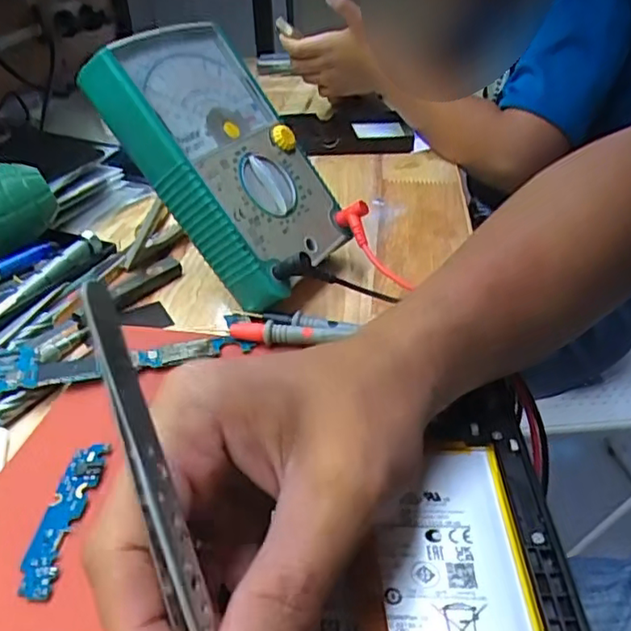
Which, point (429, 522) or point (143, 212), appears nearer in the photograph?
point (429, 522)

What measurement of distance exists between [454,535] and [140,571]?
12.5 cm

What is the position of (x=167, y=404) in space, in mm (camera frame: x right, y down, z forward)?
(-39, 24, 159)

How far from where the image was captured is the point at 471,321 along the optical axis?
233mm

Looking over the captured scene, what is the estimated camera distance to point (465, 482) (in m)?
0.24

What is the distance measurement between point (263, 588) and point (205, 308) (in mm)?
253

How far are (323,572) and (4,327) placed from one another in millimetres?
279

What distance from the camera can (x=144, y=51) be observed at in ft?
1.10

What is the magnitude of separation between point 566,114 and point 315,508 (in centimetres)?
55.2

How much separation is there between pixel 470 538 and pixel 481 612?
29mm

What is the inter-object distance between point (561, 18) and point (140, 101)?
0.41 metres

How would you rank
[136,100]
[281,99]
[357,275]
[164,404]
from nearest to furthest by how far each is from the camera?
[164,404], [136,100], [357,275], [281,99]

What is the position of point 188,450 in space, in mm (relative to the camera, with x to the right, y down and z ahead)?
(-33, 35, 154)

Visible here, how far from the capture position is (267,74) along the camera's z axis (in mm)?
954

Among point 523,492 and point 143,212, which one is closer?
point 523,492

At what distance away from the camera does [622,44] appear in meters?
0.58

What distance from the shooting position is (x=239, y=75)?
1.299ft

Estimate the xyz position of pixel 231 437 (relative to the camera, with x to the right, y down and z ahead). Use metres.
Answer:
(-0.023, 0.033, 0.162)

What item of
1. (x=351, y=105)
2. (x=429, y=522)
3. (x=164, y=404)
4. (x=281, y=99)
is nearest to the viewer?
(x=164, y=404)

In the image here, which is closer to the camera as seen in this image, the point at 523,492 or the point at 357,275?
the point at 523,492

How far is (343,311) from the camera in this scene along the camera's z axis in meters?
0.38

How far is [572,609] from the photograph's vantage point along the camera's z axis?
19.9 centimetres

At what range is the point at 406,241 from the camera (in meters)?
0.46
